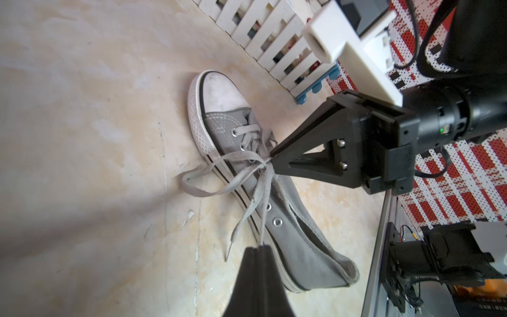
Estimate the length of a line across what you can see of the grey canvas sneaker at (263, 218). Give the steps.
Actual size ~ 21.5 cm
Edges: (188, 97), (308, 289)
Size in pixels = sqrt((308 - 188)**2 + (289 - 97)**2) = 226 px
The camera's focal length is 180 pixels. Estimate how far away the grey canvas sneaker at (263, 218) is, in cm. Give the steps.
Distance = focal length * actual size / size in pixels = 180 * 21.5 / 226 = 17.1 cm
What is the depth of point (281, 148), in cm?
17.9
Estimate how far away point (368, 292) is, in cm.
29.5
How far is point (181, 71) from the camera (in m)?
0.217
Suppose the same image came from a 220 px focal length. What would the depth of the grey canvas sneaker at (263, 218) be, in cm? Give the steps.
Distance = focal length * actual size / size in pixels = 220 * 21.5 / 226 = 20.9 cm
